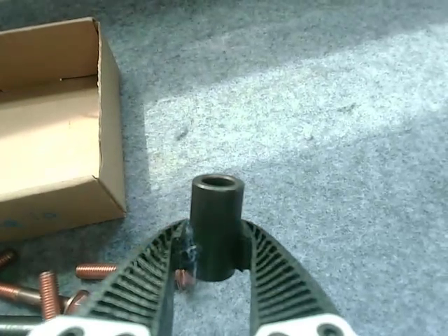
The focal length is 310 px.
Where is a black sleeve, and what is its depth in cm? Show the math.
Location: (216, 209)
Edges: (215, 174), (220, 281)
Span in the image = sqrt((220 - 215)**2 + (281 - 174)**2) = 107 px
Physical span ~ 4.0 cm
Distance = focal length * physical span / span in the image = 310 * 4.0 / 107 = 11.6 cm
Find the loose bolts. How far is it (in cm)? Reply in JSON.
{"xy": [94, 271], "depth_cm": 19.3}
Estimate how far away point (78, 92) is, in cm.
27.8
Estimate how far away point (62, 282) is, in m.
0.20
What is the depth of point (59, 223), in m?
0.20
